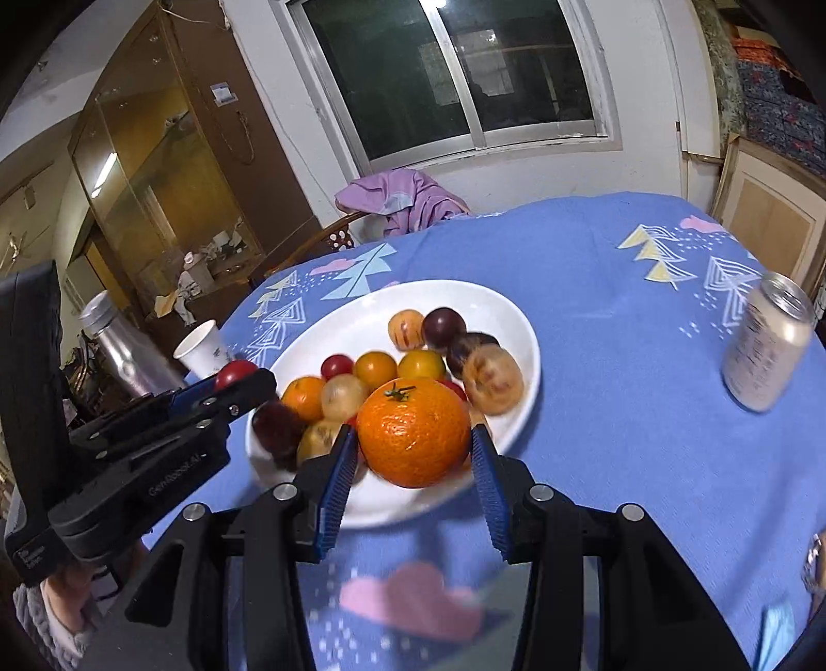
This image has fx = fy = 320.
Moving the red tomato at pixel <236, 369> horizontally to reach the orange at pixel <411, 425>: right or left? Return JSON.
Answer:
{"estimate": "right"}
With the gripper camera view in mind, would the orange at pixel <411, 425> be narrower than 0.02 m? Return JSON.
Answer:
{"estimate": false}
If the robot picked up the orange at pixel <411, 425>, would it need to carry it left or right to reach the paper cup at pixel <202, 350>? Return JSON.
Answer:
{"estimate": "left"}
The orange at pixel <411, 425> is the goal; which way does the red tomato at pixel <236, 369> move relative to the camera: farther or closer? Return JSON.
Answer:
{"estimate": "closer"}
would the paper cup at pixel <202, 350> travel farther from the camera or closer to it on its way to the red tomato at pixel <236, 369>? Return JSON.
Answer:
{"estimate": "closer"}
